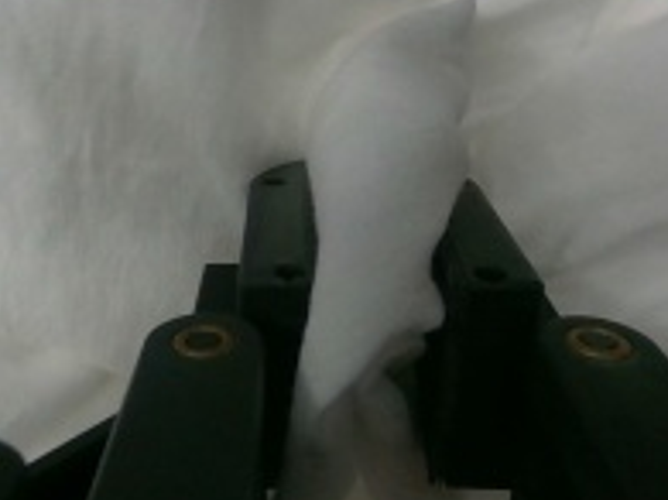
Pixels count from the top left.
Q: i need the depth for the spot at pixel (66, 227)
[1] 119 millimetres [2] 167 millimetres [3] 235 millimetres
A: [1] 119 millimetres
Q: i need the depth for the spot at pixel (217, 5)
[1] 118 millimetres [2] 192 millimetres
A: [1] 118 millimetres
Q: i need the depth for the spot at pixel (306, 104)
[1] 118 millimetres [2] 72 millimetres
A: [1] 118 millimetres
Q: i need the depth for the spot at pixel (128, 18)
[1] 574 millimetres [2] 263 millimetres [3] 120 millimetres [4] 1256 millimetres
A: [3] 120 millimetres
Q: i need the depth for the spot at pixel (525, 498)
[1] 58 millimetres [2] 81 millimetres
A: [2] 81 millimetres
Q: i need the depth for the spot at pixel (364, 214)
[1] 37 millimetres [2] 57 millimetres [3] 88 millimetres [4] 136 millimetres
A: [3] 88 millimetres
